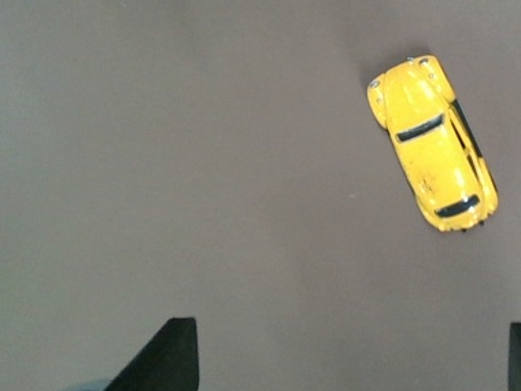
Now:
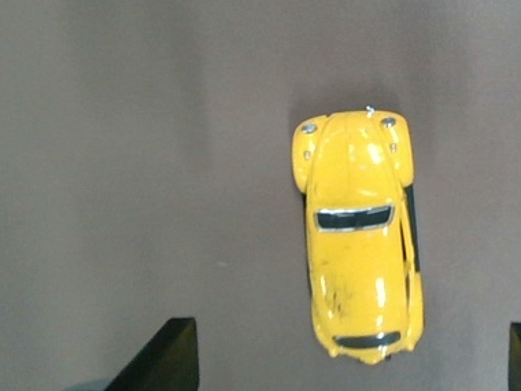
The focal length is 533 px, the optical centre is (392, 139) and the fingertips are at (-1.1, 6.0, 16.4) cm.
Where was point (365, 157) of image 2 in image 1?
[416, 89]
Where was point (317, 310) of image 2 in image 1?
[419, 199]
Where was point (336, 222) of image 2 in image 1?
[411, 135]
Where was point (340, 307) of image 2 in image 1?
[430, 188]
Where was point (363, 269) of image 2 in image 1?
[436, 158]
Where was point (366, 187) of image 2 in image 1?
[423, 108]
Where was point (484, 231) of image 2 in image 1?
[518, 121]
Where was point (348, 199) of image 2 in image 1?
[414, 119]
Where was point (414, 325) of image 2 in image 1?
[487, 190]
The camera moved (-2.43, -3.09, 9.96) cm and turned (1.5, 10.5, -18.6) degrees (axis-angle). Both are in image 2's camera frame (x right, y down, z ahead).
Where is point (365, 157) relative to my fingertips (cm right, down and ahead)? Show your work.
Same point in image 1: (416, 89)
Lens distortion: small
Corrected for the turn = (416, 89) rotated by (-1.5, -10.5, 18.6) degrees = (332, 97)
Parallax in y = 97 - 157 = -60 px
Pixels from centre = 97 - 139 = -42 px
Depth = (focal length * move down - pixels from centre * move ahead) / parallax = (533 * (-3.09) - (-42) * 9.96) / (-60) = (-1646.97 - (-418.32)) / (-60) = -1228.65 / (-60) = 20.5 cm
Right of the camera = (x - centre x) * depth / focal length = (365 - 392) * 20.5 / 533 = -1.0 cm
Down from the camera = (y - centre y) * depth / focal length = (157 - 139) * 20.5 / 533 = 0.7 cm
Offset = (right, down, depth) - fingertips = (-1.0, 0.7, 20.5) - (-1.1, 6.0, 16.4) = (0.1, -5.3, 4.1) cm
If I closed now, would that point be between the fingertips? no
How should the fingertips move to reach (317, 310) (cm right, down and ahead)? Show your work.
Same point in image 1: (419, 199)
Lens distortion: small
Corrected for the turn = (419, 199) rotated by (-1.5, -10.5, 18.6) degrees = (299, 203)
Parallax in y = 203 - 310 = -107 px
Pixels from centre = 203 - 139 = 64 px
Depth = (focal length * move down - pixels from centre * move ahead) / parallax = (533 * (-3.09) - 64 * 9.96) / (-107) = (-1646.97 - 637.44) / (-107) = -2284.41 / (-107) = 21.3 cm
Right of the camera = (x - centre x) * depth / focal length = (317 - 392) * 21.3 / 533 = -3.0 cm
Down from the camera = (y - centre y) * depth / focal length = (310 - 139) * 21.3 / 533 = 6.8 cm
Offset = (right, down, depth) - fingertips = (-3.0, 6.8, 21.3) - (-1.1, 6.0, 16.4) = (-1.9, 0.8, 4.9) cm
If I closed now, would that point be between the fingertips? no
